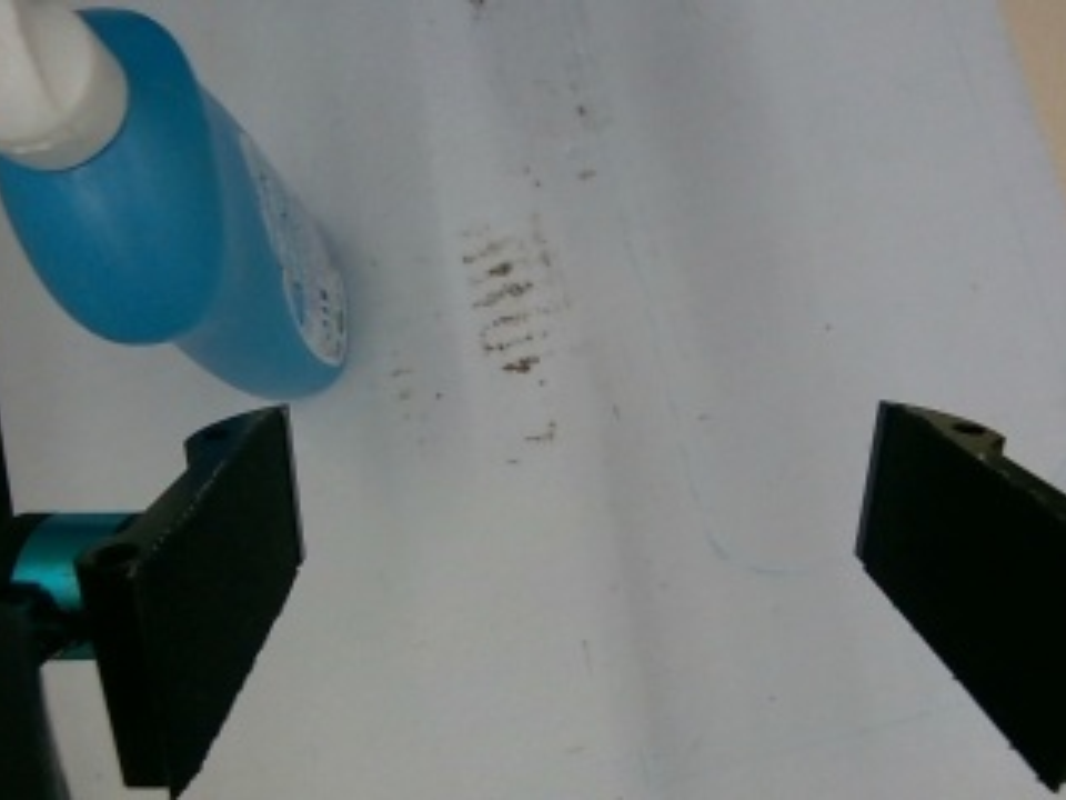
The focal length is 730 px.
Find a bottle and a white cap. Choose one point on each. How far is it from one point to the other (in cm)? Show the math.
Bottle: at (161, 225), depth ~ 16.9 cm
White cap: at (28, 78), depth ~ 13.9 cm
Difference in the image plane ~ 2.4 cm
Depth difference = 16.9 - 13.9 = 3.0 cm
Straight-line distance = sqrt(difference in the image plane**2 + depth difference**2) = sqrt(2.4**2 + 3.0**2) = 3.8 cm
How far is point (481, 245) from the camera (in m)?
0.34
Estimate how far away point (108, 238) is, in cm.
16.6
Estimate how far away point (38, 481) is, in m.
0.33
